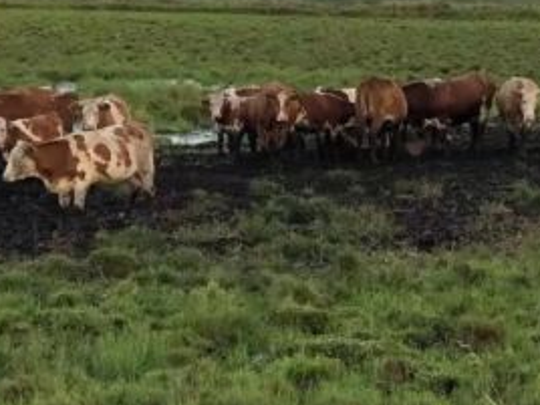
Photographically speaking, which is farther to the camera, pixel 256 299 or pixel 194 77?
pixel 194 77

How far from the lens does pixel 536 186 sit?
18.1 m

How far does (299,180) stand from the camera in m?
18.5

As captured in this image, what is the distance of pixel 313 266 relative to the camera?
12990mm

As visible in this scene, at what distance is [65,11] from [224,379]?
52861mm

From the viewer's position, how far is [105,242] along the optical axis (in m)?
13.8

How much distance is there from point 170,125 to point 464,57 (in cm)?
1889

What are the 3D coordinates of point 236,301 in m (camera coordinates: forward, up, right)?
(11.30, -0.85, -0.29)

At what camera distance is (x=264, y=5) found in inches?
2672

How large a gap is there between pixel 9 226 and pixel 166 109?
11.6 metres

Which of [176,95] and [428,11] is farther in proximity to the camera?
[428,11]

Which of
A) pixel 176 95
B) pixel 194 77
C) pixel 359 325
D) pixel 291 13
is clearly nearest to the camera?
pixel 359 325

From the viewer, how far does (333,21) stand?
186 feet

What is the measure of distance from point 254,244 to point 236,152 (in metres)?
6.92

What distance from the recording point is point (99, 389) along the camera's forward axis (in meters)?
8.70

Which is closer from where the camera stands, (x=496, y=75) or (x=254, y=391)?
(x=254, y=391)

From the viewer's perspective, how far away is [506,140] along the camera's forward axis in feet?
77.2

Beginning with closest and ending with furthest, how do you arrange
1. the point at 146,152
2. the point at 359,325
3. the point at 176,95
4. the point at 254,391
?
the point at 254,391, the point at 359,325, the point at 146,152, the point at 176,95

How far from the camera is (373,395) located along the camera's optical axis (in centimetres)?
869

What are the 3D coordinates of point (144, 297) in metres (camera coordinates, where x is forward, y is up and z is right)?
(11.48, -0.83, -1.10)

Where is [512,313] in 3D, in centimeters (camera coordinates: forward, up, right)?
(1102, -91, 199)

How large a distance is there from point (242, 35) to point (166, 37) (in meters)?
3.11

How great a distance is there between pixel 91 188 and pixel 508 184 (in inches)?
225
